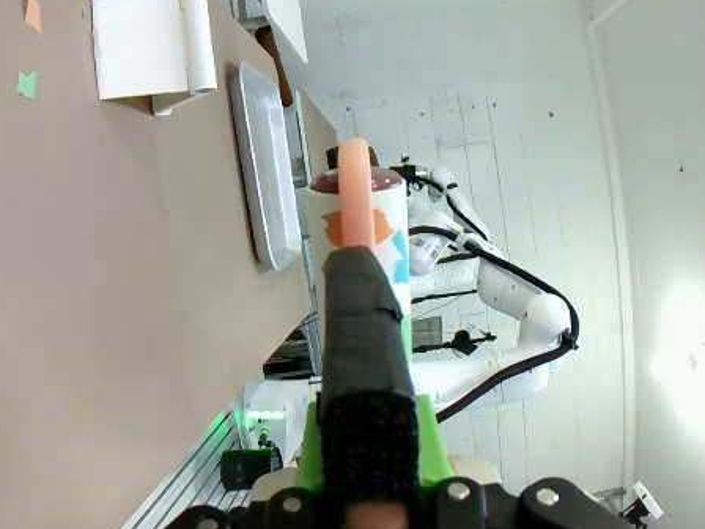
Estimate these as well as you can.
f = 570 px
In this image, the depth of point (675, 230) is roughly 115.0 in.
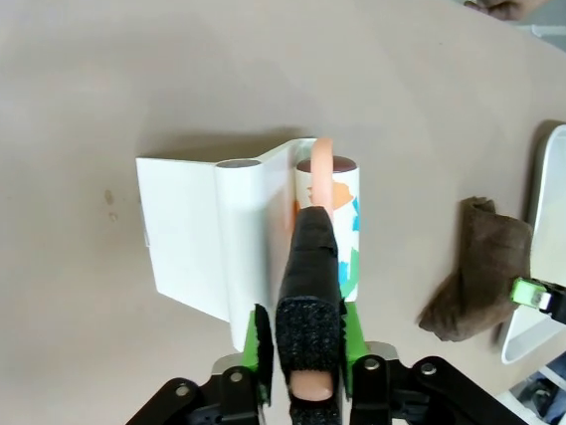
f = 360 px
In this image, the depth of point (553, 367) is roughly 66.4 in.
